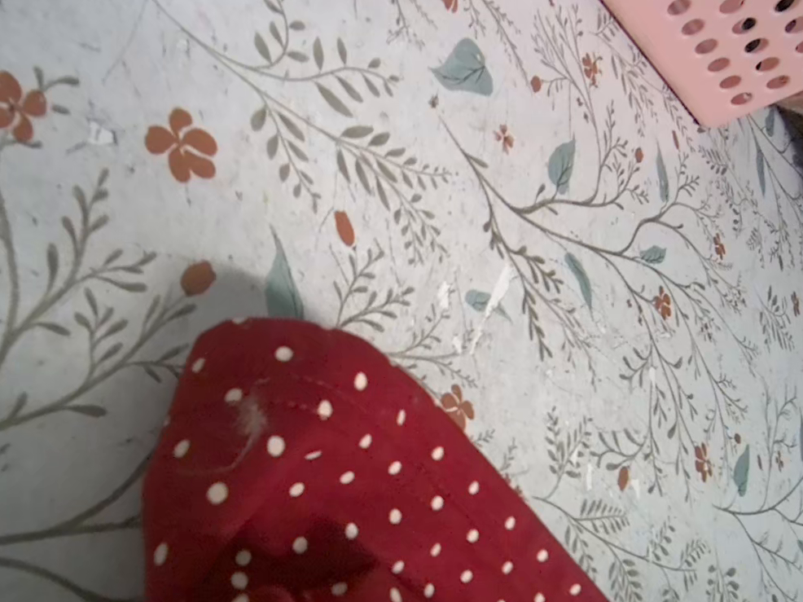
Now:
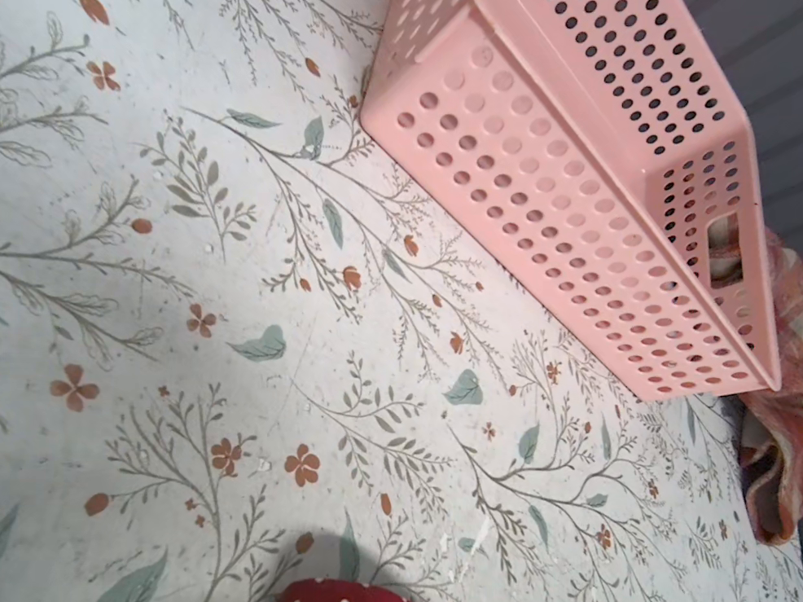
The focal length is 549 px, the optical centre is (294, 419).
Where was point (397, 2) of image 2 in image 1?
out of view
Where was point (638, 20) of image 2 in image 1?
out of view
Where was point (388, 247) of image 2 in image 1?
out of view
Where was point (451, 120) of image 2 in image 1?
out of view
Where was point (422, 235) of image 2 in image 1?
out of view
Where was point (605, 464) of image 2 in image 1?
[662, 208]
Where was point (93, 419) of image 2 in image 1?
out of view
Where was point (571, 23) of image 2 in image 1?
out of view
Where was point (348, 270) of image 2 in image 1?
out of view
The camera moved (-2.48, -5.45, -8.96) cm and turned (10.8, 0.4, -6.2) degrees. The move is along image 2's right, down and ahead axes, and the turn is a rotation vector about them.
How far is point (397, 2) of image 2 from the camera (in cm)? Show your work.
In image 1: out of view, so can't triangulate
Depth: about 30.9 cm
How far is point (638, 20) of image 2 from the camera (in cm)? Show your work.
In image 1: out of view, so can't triangulate
Depth: about 40.9 cm
